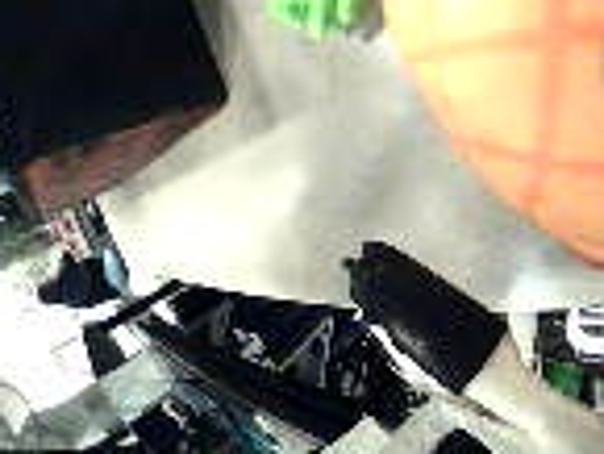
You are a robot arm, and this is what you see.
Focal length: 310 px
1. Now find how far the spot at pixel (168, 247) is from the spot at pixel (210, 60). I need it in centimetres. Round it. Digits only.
29
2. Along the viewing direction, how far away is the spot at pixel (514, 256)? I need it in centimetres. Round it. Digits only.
12
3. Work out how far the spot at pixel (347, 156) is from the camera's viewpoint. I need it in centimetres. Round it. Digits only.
15
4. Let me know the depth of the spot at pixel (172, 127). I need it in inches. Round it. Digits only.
8
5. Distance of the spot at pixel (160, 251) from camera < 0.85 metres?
Yes.
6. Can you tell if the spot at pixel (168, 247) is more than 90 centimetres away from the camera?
No.
